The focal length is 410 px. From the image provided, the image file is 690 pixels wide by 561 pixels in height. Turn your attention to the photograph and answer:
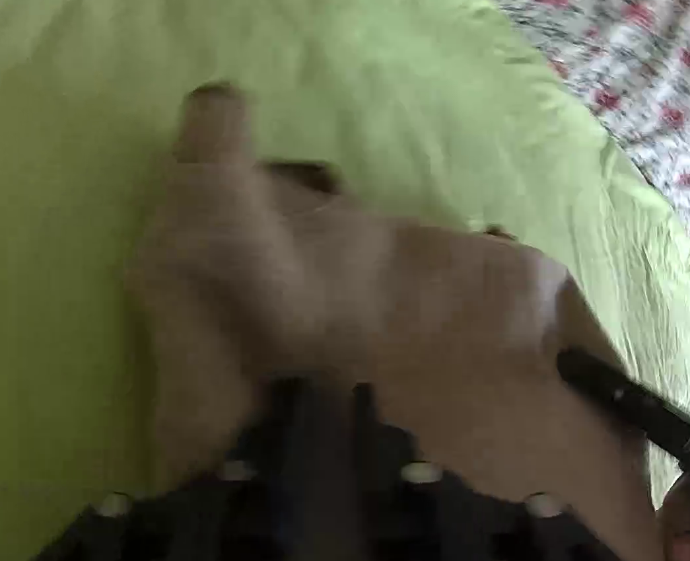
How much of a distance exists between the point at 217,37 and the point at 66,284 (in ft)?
0.49

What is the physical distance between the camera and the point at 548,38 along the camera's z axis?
0.36 metres

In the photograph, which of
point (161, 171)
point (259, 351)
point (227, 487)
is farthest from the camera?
point (161, 171)

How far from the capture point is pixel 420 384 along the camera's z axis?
0.454 feet

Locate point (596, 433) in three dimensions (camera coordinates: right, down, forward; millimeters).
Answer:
(123, 73, 162)

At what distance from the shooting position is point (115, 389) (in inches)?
4.01

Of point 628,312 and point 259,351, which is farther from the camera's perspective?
point 628,312

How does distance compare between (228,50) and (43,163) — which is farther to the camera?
(228,50)

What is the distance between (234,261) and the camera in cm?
10.9

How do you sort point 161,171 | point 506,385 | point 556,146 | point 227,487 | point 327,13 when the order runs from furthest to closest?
point 556,146 → point 327,13 → point 506,385 → point 161,171 → point 227,487

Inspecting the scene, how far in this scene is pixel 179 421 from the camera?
94 millimetres

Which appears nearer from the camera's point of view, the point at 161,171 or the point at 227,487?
the point at 227,487

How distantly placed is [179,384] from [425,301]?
9.1 centimetres

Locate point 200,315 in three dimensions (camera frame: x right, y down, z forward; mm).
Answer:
(-39, 9, 105)

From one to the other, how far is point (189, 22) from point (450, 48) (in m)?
0.22

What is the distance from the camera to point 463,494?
0.08 m

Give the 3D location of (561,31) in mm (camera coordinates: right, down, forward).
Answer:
(246, -280, 351)

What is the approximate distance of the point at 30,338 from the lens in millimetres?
92

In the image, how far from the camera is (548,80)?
0.38 metres

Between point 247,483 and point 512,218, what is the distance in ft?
0.83

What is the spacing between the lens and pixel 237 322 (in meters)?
0.11
